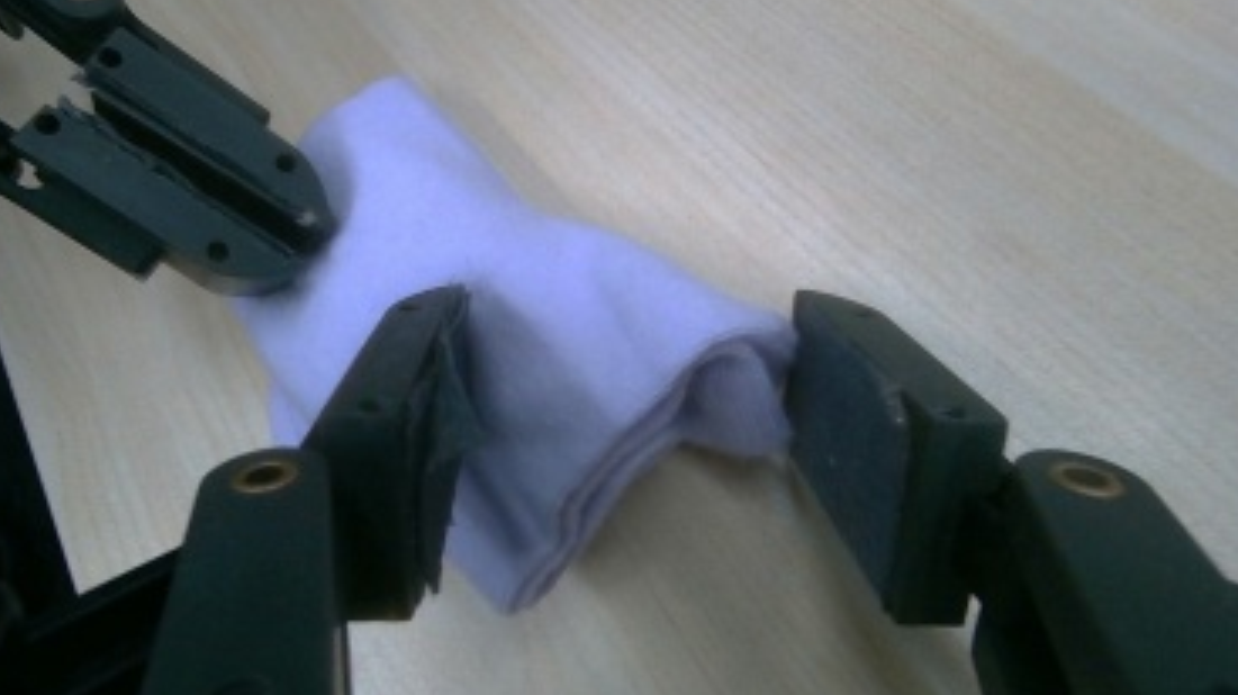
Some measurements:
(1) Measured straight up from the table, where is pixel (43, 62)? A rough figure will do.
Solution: Pixel (43, 62) is 0 mm above the table.
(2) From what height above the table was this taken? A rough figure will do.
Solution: The lens's height over the table is 117 mm.
